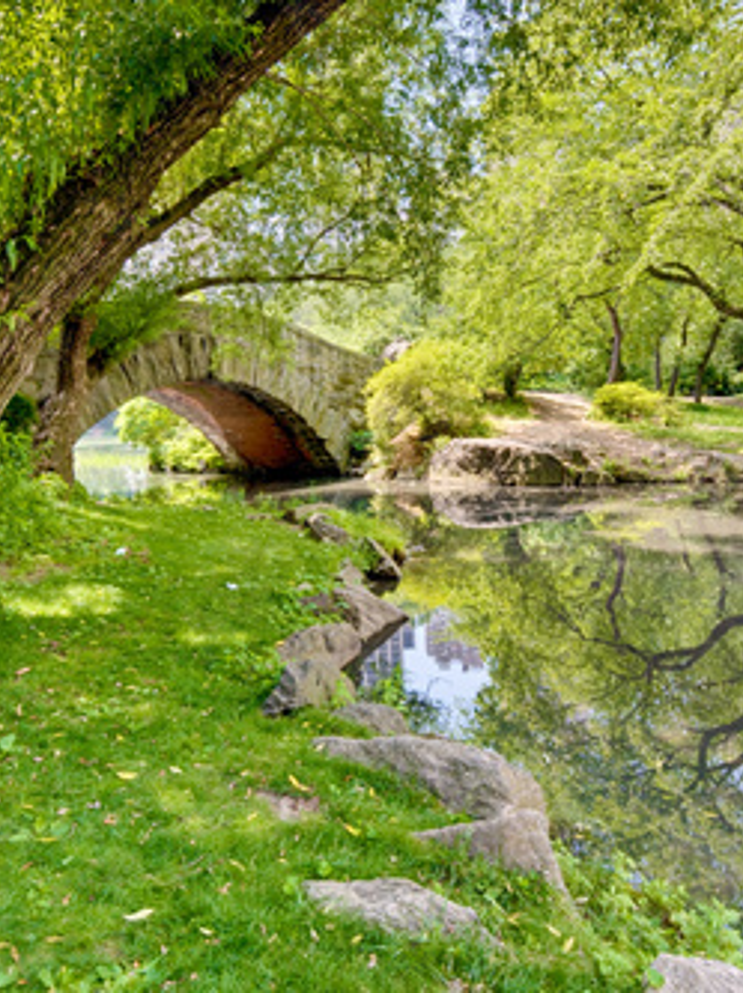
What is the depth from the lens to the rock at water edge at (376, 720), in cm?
355.1
